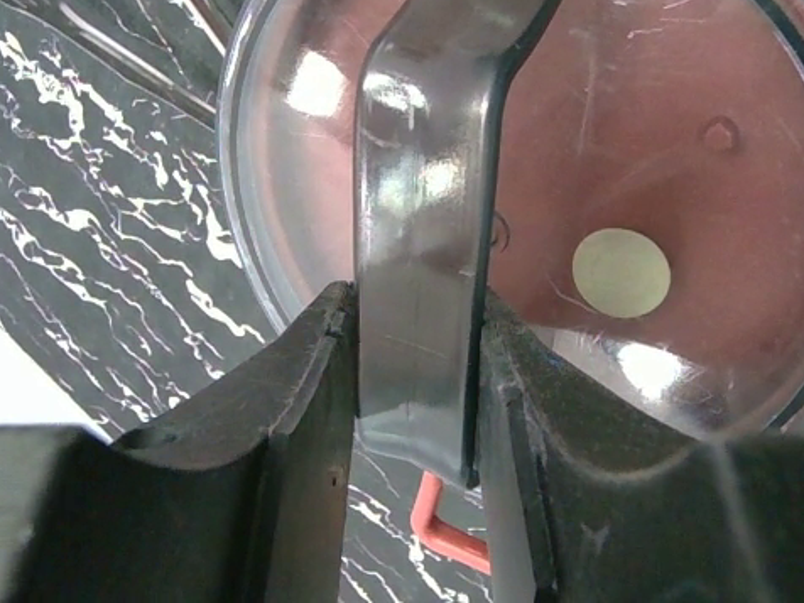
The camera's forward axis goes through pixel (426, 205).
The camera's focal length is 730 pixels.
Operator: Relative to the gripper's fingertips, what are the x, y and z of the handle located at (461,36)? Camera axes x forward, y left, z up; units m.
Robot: -0.040, -0.008, 0.043
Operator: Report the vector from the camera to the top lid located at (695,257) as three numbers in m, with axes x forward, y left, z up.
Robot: 0.144, -0.053, -0.010
